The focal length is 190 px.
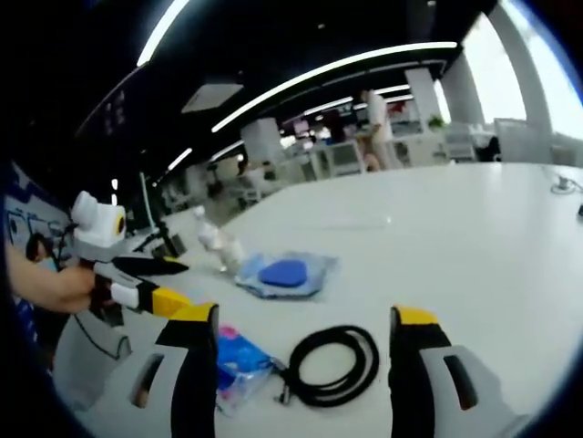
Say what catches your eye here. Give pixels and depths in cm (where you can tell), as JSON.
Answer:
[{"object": "tissue pack", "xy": [238, 360], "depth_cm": 20.4}, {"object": "cable", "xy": [332, 365]}]

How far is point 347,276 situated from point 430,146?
305.6cm

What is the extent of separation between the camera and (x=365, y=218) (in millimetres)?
505

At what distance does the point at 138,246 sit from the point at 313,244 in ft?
2.212

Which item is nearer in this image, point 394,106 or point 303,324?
point 303,324

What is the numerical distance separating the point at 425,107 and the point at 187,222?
583.8cm

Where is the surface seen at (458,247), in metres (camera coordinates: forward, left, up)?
(0.268, -0.293, -0.046)

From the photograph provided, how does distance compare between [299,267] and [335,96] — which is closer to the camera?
[299,267]

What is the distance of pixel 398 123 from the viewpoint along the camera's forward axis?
4.334 m

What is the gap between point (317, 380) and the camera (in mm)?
165

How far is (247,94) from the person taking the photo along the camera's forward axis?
3619 millimetres

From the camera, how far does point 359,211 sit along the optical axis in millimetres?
563

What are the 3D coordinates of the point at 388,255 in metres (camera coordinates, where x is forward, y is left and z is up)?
(0.334, -0.166, -0.062)

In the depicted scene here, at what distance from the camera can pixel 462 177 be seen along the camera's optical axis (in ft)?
1.761

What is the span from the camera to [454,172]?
2.016ft

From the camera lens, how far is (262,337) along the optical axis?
0.249 meters

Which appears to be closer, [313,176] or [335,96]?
[313,176]

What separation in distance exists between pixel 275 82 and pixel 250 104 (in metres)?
0.870
